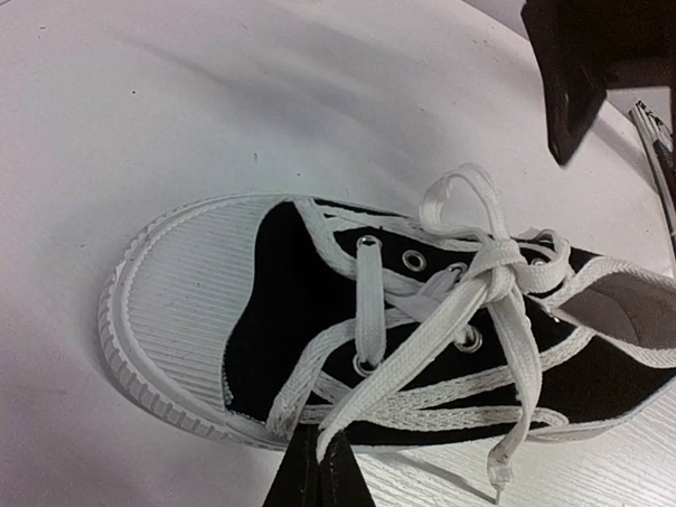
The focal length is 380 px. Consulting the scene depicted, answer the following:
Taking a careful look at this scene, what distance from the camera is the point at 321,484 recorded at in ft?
0.228

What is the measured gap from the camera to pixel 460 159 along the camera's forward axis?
0.240 meters

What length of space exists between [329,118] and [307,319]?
15.2 centimetres

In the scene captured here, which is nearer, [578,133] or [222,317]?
[222,317]

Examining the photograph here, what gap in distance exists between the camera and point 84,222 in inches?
5.64

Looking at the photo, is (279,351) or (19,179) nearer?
(279,351)

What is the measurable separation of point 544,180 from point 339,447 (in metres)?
0.264

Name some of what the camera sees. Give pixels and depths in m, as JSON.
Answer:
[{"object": "loose knot", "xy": [495, 273], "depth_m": 0.094}]

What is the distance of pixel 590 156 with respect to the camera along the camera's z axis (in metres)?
0.323

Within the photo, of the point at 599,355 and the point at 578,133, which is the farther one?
the point at 578,133

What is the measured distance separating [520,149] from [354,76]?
0.472 feet

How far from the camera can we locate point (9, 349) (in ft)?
0.350

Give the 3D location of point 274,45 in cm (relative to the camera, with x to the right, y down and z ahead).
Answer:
(-4.6, -15.4, 25.0)

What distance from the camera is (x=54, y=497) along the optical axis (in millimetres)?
88

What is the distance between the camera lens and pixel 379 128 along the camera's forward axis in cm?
23.0

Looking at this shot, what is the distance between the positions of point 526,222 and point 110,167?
0.247 m

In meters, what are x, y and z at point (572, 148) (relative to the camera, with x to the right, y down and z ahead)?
(0.100, -0.044, 0.137)

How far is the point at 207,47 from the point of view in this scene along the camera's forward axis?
0.229 m
